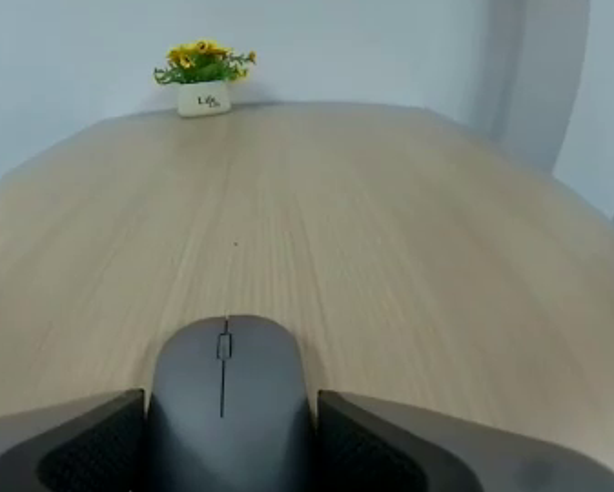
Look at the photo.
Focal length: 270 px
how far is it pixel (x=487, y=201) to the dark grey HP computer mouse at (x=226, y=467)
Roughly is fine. 0.33 meters.
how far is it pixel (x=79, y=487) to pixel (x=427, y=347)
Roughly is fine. 0.15 meters.
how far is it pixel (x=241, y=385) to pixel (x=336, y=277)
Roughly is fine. 0.10 meters.
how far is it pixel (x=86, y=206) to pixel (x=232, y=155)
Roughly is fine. 0.19 meters.
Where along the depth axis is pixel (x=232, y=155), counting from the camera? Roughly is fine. 0.34 meters.
